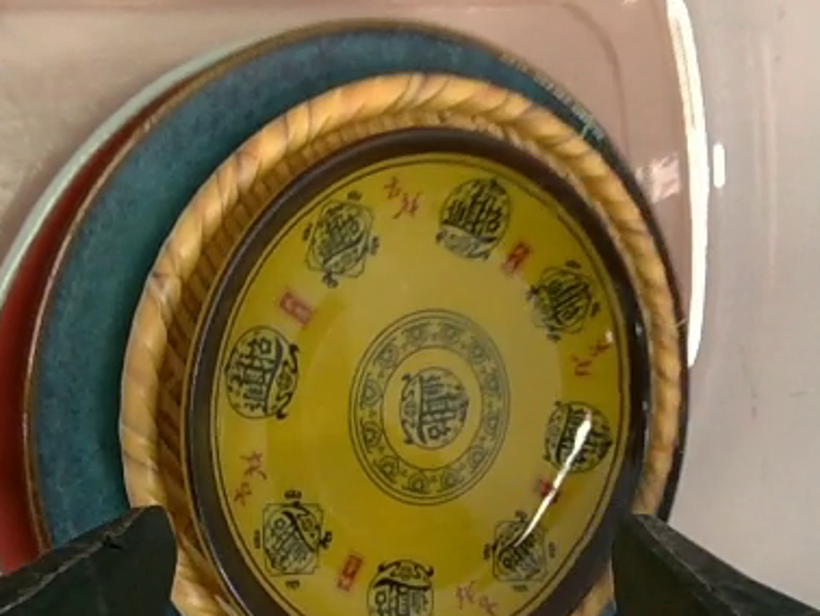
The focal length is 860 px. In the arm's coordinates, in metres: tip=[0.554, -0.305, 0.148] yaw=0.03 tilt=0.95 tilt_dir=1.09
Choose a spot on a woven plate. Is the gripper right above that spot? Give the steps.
Woven plate: at (178, 341)
Spot straight below the gripper: (235, 481)
Offset right in the picture ≈ -0.014 m
Offset up in the picture ≈ 0.034 m
Picture right, in the arm's axes = (cos(yaw), sin(yaw)) = (cos(0.03), sin(0.03)) = (1.000, 0.030)
Picture up, in the arm's axes = (-sin(yaw), cos(yaw)) = (-0.030, 1.000)
Move = offset right × picture right + offset up × picture up = -0.014 × (1.000, 0.030) + 0.034 × (-0.030, 1.000) = (-0.015, 0.034) m
New position = tip + move = (0.554, -0.305) + (-0.015, 0.034) = (0.539, -0.271) m
Length of the move = √((-0.015)² + 0.034²) = 0.037 m
Lined up (within 0.02 m)? 0.037 ≥ 0.02, so no
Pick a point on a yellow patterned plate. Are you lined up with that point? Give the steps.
Yellow patterned plate: at (419, 406)
Spot straight below the gripper: (235, 481)
Offset right in the picture ≈ 0.058 m
Offset up in the picture ≈ 0.016 m
Picture right, in the arm's axes = (cos(yaw), sin(yaw)) = (cos(0.03), sin(0.03)) = (1.000, 0.030)
Picture up, in the arm's axes = (-sin(yaw), cos(yaw)) = (-0.030, 1.000)
Move = offset right × picture right + offset up × picture up = 0.058 × (1.000, 0.030) + 0.016 × (-0.030, 1.000) = (0.058, 0.018) m
New position = tip + move = (0.554, -0.305) + (0.058, 0.018) = (0.612, -0.287) m
Length of the move = √(0.058² + 0.018²) = 0.061 m
Lined up (within 0.02 m)? 0.061 ≥ 0.02, so no
